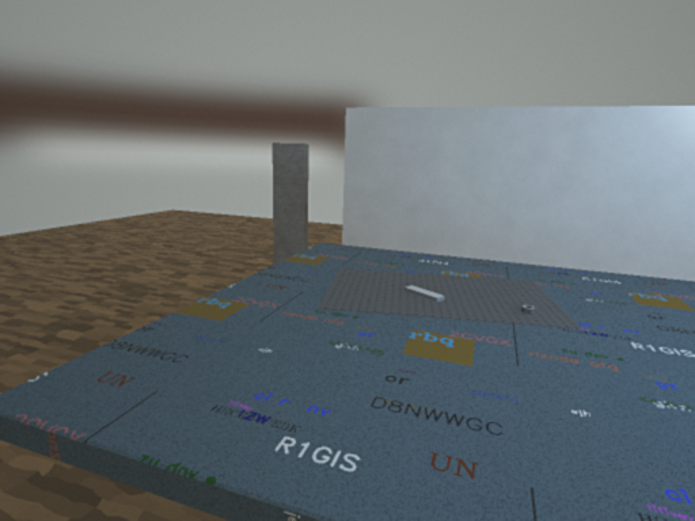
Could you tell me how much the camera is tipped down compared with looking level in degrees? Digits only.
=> 14
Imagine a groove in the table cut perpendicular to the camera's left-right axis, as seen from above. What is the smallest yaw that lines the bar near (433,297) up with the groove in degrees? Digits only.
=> 41
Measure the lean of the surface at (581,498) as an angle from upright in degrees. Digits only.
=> 90
